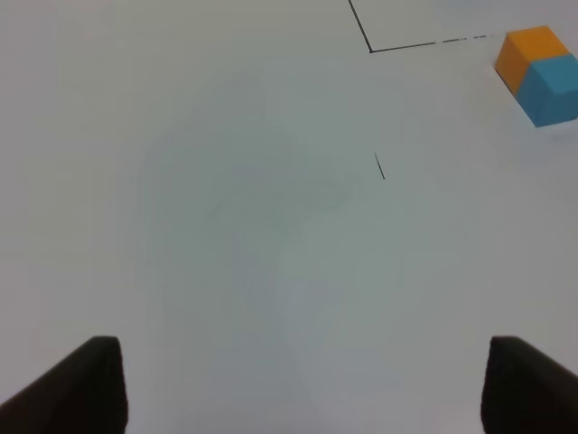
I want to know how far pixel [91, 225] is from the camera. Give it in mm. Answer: It's roughly 395 mm from the lens.
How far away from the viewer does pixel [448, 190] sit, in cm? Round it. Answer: I'd estimate 41 cm.
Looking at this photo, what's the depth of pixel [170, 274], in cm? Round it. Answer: The camera is 37 cm from pixel [170, 274].
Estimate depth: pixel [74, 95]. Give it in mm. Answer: It's roughly 478 mm from the lens.
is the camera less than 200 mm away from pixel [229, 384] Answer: No
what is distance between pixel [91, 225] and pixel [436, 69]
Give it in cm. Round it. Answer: Around 32 cm, point to point.
